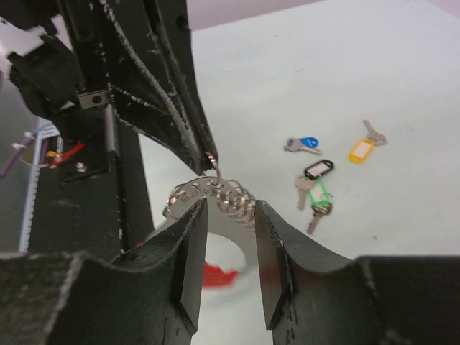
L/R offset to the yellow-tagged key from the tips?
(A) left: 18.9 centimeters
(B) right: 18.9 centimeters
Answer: (B)
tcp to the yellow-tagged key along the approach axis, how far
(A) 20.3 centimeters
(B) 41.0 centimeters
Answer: (A)
